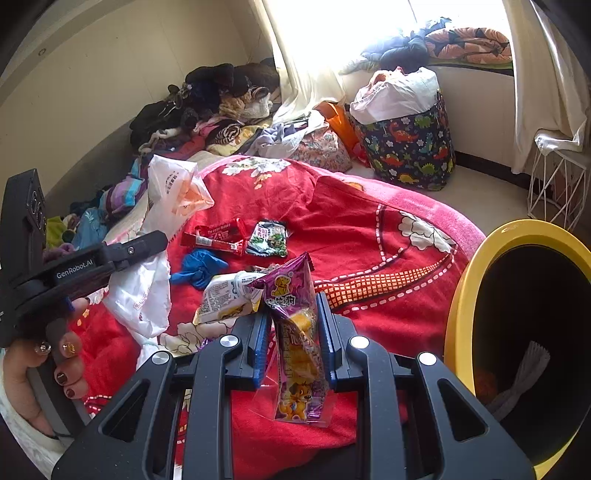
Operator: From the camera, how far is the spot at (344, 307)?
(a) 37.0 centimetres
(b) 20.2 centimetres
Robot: b
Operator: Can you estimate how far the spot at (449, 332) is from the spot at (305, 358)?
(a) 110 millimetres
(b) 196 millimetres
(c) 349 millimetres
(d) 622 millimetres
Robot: a
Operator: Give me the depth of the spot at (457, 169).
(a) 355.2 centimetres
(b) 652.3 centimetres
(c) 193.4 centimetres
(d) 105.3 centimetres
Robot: d
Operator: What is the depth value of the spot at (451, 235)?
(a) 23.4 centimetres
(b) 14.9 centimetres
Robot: a
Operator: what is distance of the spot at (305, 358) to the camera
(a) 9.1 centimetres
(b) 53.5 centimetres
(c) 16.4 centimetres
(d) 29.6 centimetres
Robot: a
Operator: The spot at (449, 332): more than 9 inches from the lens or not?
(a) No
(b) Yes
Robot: a
